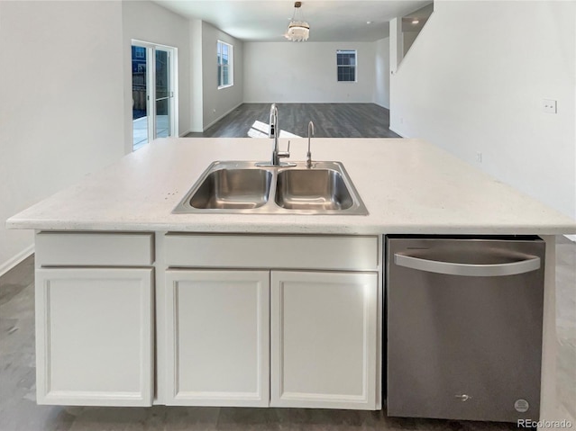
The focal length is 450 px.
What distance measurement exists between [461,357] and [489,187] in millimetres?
667

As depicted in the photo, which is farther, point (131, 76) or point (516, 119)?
point (131, 76)

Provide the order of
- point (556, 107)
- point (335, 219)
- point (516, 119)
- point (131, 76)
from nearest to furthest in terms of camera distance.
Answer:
point (335, 219) → point (556, 107) → point (516, 119) → point (131, 76)

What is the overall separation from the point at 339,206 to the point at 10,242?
7.58 feet

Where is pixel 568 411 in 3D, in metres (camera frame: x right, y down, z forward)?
(1.02, 0.72, 1.64)

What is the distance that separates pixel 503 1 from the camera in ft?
14.7

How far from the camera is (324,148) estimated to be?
263cm

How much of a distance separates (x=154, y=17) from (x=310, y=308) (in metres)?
7.53

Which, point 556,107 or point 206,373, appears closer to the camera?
point 206,373

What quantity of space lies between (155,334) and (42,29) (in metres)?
2.88

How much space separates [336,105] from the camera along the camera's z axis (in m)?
16.9

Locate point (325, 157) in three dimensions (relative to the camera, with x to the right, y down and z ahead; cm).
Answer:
(20, -30, 234)

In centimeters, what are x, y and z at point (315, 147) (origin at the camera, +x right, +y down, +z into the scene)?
(16, -41, 268)

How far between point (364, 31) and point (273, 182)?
496 inches

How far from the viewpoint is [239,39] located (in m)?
16.1

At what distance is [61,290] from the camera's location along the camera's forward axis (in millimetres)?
1391

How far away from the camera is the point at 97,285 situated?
1.39m

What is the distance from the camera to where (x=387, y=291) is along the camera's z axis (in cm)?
137

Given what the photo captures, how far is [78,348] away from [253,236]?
0.67 meters

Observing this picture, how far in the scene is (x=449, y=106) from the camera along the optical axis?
6.26 metres

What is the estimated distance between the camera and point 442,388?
1.40 m

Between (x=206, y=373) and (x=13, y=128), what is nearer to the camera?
(x=206, y=373)

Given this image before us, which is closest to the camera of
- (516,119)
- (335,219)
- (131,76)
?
(335,219)
